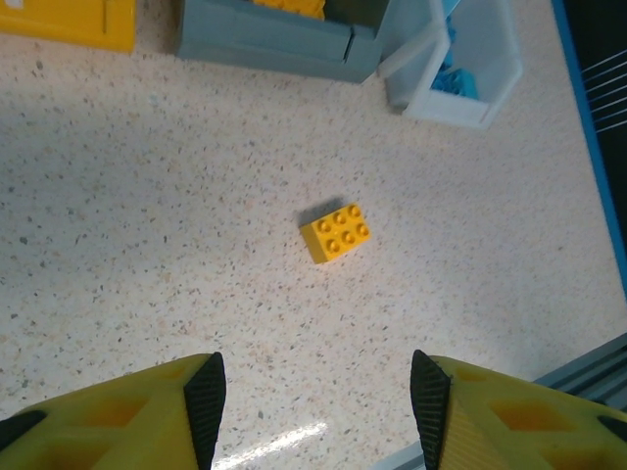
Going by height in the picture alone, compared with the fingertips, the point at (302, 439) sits lower.
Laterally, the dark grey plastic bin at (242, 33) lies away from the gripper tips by 5.0 centimeters to the left.
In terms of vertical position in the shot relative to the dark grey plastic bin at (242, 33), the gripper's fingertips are further down.
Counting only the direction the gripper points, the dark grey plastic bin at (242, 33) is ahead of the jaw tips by 20.4 centimeters.
